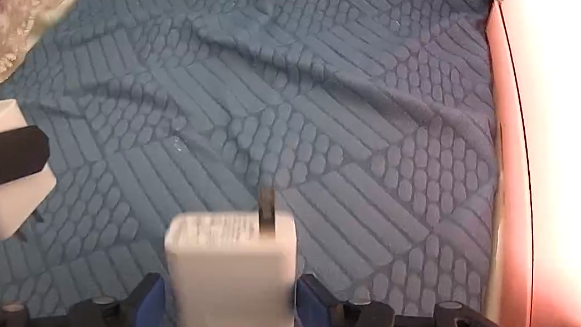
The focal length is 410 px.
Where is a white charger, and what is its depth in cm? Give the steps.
Location: (230, 263)
Edges: (170, 275), (295, 275)
Span in the image = 295 - 170 = 125 px
Real span ≈ 4.0 cm
Distance = focal length × real span / span in the image = 410 × 4.0 / 125 = 13.1 cm
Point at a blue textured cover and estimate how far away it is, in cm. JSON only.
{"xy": [280, 22], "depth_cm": 29.3}
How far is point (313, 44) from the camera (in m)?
0.280
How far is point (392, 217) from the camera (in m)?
0.211
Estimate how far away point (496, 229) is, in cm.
20.1
